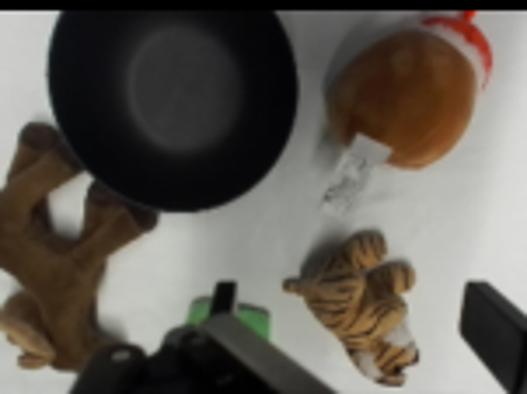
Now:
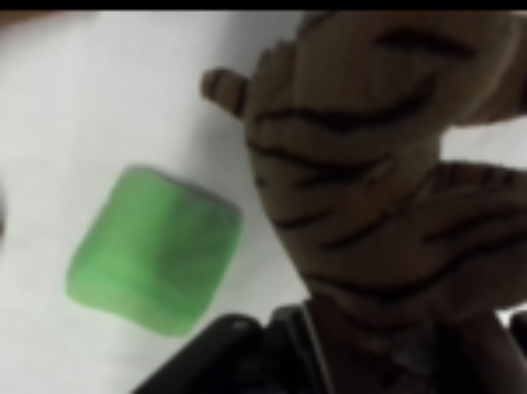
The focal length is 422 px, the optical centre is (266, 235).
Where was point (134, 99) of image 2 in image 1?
[188, 264]
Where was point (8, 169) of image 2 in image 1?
[125, 317]
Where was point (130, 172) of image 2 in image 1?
[195, 302]
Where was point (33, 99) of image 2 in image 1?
[132, 278]
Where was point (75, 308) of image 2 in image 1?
hidden
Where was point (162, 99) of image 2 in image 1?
[203, 260]
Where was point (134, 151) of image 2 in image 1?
[194, 292]
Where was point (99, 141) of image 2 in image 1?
[173, 291]
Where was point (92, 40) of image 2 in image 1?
[158, 240]
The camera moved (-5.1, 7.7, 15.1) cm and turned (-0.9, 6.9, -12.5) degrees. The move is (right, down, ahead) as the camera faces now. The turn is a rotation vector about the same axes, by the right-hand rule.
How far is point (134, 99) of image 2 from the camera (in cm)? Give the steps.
Match in image 1: (188, 264)
Lens distortion: small
Without the rotation = (188, 264) rotated by (0.9, -6.9, 12.5) degrees = (131, 234)
Disparity in y = 234 - 99 = 135 px
Pixels from centre = 234 - 235 = -1 px
Depth = (focal length · move down - pixels from centre · move ahead) / disparity = (422 · 7.7 - (-1) · 15.1) / 135 = (3249.4 - (-15.1)) / 135 = 3264.5 / 135 = 24.2 cm
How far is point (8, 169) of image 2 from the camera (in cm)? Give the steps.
Match in image 1: (125, 317)
Lens distortion: small
Without the rotation = (125, 317) rotated by (0.9, -6.9, 12.5) degrees = (52, 275)
Disparity in y = 275 - 169 = 106 px
Pixels from centre = 275 - 235 = 40 px
Depth = (focal length · move down - pixels from centre · move ahead) / disparity = (422 · 7.7 - 40 · 15.1) / 106 = (3249.4 - 604) / 106 = 2645.4 / 106 = 25.0 cm
